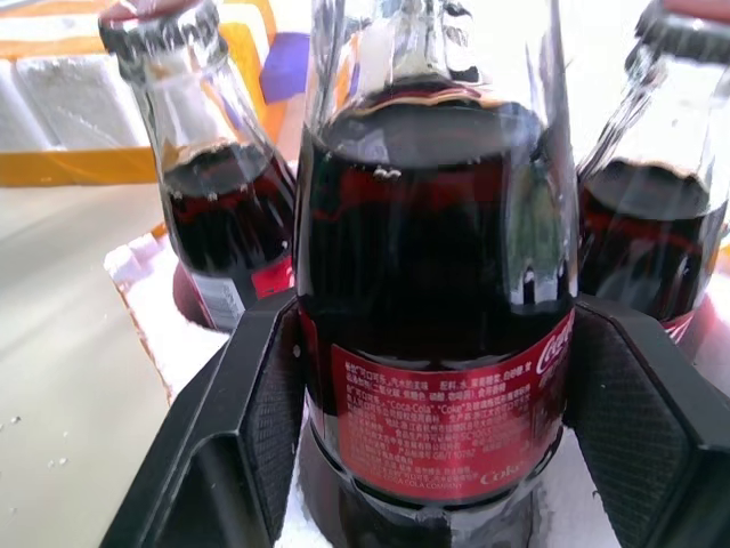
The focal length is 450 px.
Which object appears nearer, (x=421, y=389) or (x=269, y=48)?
(x=421, y=389)

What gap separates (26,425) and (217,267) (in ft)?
0.57

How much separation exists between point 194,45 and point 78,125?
0.30m

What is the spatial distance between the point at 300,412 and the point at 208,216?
3.12 inches

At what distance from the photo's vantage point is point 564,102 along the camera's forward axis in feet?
0.23

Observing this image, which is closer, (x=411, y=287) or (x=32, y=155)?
(x=411, y=287)

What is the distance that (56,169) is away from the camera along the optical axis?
15.29 inches

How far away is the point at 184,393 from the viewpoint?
63mm

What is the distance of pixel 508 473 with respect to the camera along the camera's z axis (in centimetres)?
7.5

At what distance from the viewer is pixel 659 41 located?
94 millimetres

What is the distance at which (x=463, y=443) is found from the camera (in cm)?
6.9

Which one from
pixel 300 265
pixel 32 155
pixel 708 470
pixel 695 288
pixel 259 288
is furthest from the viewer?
pixel 32 155

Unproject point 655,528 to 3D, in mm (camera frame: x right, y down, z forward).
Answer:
(40, 35, 61)

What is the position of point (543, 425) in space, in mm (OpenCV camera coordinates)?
(31, 26, 76)

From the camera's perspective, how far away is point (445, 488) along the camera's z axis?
0.241 ft

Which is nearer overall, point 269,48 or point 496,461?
point 496,461

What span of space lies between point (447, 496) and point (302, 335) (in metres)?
0.04

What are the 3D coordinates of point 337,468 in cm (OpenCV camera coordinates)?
(-0.5, 3.7, 8.6)

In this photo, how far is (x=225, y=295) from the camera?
0.490ft

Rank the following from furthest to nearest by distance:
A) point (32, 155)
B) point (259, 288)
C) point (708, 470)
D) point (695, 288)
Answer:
point (32, 155) → point (259, 288) → point (695, 288) → point (708, 470)

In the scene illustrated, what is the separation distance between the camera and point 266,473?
6.4 centimetres

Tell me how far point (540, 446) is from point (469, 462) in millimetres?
15

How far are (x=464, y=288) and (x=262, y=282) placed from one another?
0.10 metres
